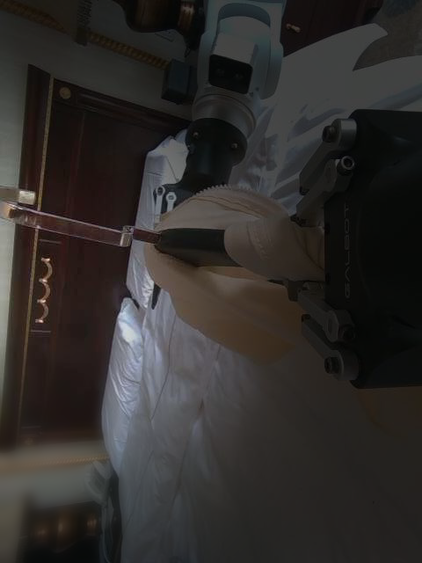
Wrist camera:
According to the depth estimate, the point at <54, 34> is 4.6 ft from the camera.
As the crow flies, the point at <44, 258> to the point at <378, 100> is 5.2 ft.
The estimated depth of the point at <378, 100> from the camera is 1.7 ft.
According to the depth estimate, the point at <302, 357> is 2.0 ft from the camera.
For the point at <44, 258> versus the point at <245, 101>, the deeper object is the point at <44, 258>.
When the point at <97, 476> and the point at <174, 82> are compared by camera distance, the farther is the point at <97, 476>.
